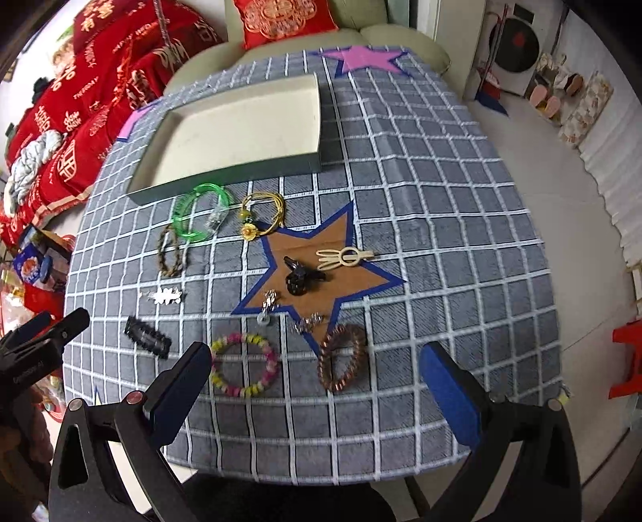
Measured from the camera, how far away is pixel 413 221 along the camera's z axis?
241 millimetres

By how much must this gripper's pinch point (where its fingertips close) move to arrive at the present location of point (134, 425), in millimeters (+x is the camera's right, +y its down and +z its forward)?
(-59, 12, -77)

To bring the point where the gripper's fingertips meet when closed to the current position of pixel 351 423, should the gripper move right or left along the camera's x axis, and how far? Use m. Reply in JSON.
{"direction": "right", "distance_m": 0.033}

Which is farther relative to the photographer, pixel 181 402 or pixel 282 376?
pixel 282 376

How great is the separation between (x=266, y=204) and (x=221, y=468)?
0.299 meters

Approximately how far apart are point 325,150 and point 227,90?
24.0cm

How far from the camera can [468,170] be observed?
0.255 metres

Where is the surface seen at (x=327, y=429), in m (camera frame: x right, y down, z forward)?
(0.012, 0.142, 0.194)

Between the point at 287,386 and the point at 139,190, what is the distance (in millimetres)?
355

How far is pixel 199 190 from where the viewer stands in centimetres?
28.9

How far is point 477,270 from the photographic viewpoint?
217 millimetres

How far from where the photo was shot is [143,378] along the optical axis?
226 mm

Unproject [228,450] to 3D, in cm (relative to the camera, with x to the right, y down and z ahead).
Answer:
(-8.9, 18.0, 19.4)

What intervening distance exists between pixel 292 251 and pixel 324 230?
0.040m

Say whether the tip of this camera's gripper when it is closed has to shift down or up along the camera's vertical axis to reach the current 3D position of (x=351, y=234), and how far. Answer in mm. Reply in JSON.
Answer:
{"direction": "up", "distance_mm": 77}

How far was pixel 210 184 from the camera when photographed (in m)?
0.275

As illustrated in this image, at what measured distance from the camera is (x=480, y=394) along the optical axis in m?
0.065

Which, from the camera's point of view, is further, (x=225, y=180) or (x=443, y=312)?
(x=225, y=180)

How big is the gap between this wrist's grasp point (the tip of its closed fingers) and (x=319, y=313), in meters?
0.097

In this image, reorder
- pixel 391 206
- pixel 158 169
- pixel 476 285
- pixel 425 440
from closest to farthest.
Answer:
1. pixel 425 440
2. pixel 476 285
3. pixel 391 206
4. pixel 158 169

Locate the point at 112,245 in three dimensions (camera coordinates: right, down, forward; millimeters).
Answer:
(-322, -45, 293)

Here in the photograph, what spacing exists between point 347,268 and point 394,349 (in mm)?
88

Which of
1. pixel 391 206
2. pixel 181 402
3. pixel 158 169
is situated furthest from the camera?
pixel 158 169

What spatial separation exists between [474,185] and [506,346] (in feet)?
0.641

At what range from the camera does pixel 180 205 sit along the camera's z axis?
0.289m

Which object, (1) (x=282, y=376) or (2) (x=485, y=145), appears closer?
(1) (x=282, y=376)

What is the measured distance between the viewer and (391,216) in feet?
0.811
